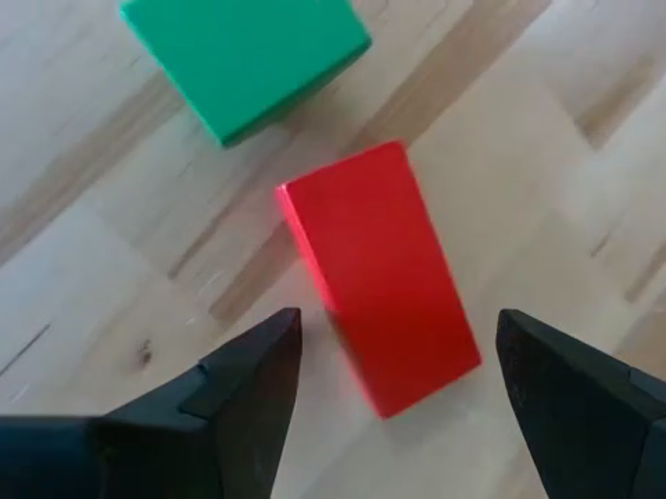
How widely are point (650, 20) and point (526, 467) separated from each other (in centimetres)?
14.9

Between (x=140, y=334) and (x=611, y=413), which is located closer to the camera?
(x=611, y=413)

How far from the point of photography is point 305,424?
0.385 ft

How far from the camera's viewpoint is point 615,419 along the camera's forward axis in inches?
2.50

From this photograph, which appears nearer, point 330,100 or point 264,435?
point 264,435

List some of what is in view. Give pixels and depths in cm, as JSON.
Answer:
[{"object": "red block", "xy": [380, 294], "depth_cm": 10.1}, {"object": "green block", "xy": [246, 57], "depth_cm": 9.0}]

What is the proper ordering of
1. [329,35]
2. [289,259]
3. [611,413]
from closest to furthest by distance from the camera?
[611,413]
[329,35]
[289,259]

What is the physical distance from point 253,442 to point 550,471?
0.056m

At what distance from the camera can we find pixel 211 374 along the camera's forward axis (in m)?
0.072

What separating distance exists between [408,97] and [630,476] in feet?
0.317

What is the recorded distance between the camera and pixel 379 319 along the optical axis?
0.101 metres

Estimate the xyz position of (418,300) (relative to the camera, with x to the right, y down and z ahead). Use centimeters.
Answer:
(2.0, 1.2, 10.3)

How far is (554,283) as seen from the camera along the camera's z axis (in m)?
0.134

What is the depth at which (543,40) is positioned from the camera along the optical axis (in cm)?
12.9

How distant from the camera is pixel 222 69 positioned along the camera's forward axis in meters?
0.090

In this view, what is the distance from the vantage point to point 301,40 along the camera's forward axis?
0.092 metres

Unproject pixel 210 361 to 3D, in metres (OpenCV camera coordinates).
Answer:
(-0.021, 0.019, 0.077)

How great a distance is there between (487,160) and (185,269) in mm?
87
